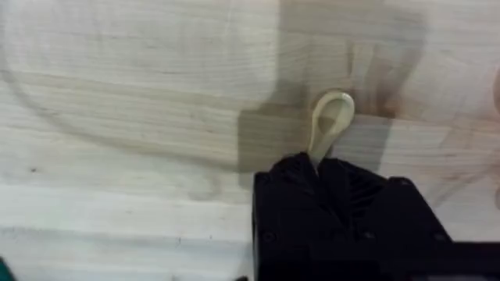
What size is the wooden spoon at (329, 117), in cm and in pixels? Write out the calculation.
Actual size ~ 4.7 cm
Endpoints: (307, 147), (348, 93)
Size in the image = sqrt((348 - 307)**2 + (147 - 93)**2) = 68 px
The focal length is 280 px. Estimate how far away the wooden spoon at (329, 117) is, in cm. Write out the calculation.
Distance = focal length * actual size / size in the image = 280 * 4.7 / 68 = 19.4 cm
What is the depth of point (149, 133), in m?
0.194
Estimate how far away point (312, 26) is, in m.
0.163
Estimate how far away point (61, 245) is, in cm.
25.0
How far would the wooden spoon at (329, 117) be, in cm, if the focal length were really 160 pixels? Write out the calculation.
Distance = focal length * actual size / size in the image = 160 * 4.7 / 68 = 11.1 cm
